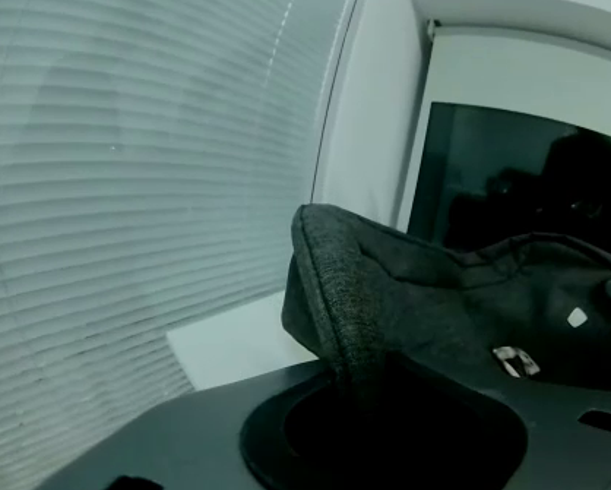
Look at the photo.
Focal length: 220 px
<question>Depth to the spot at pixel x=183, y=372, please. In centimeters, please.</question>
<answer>roughly 32.1 centimeters</answer>
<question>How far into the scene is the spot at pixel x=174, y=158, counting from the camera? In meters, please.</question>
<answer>roughly 0.304 meters</answer>
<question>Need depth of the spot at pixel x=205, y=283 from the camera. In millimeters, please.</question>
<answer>roughly 400 millimeters</answer>
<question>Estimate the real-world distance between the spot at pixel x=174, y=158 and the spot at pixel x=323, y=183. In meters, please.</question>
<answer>roughly 0.310 meters</answer>
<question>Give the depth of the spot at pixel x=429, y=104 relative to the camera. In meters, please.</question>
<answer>roughly 0.599 meters</answer>
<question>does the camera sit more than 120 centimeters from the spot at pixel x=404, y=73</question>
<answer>nope</answer>
